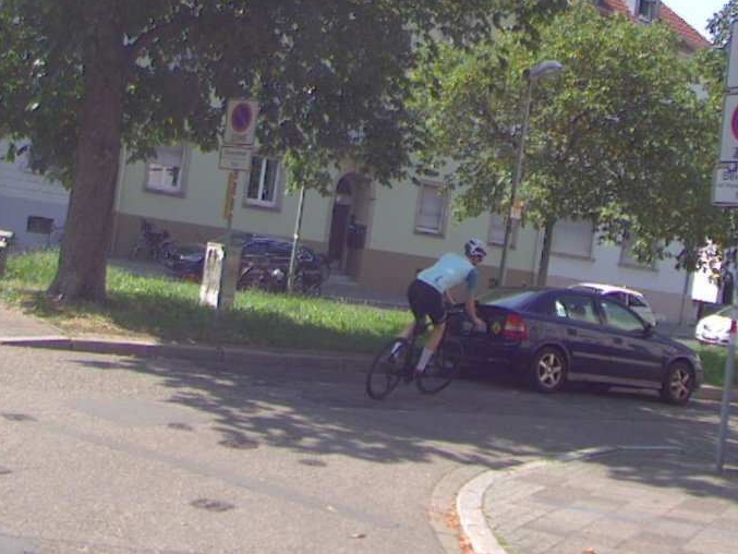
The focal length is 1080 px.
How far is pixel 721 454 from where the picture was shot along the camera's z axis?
11.3 m

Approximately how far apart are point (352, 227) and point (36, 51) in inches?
961

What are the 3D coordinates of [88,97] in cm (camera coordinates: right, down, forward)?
(-380, -233, 1435)

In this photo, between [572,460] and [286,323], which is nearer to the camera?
[572,460]

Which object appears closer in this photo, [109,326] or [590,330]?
[109,326]

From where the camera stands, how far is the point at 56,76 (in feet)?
43.7

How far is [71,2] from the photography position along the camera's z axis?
13.1 metres

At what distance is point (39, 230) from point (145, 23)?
18.8 metres

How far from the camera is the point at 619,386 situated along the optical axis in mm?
15334

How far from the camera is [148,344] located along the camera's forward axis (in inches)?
506

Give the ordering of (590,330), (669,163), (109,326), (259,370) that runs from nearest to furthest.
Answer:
(259,370)
(109,326)
(590,330)
(669,163)

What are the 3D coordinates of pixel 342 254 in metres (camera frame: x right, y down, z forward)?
(-0.97, -0.79, 38.02)

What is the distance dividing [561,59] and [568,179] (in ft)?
8.54

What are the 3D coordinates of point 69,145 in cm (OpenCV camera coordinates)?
(-425, -178, 1494)

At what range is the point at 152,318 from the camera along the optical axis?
1447 cm

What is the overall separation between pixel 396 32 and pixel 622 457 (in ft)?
26.2

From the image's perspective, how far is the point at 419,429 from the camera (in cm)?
960

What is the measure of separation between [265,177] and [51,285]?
61.9 ft

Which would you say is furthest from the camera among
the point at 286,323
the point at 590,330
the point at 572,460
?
the point at 286,323

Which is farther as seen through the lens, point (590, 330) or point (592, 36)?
point (592, 36)

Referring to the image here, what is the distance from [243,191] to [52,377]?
24997mm

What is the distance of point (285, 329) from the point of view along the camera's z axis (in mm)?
15540

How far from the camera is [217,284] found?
689 inches
